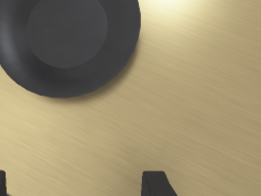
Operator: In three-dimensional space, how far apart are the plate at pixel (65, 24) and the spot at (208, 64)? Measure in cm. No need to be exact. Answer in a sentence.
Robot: The spot at (208, 64) lies at a distance from the plate at pixel (65, 24) of about 15 centimetres.
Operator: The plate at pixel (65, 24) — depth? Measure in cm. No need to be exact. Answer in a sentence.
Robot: The distance between the lens and the plate at pixel (65, 24) is 40 centimetres.
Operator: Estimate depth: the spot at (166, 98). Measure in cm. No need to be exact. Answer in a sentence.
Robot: The spot at (166, 98) sits 39 centimetres from the camera.
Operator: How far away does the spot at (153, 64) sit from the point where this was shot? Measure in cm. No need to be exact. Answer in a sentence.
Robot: The spot at (153, 64) has a depth from the camera of 39 centimetres.
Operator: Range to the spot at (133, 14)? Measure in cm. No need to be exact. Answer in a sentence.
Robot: Measured from the camera, the spot at (133, 14) is 38 centimetres away.
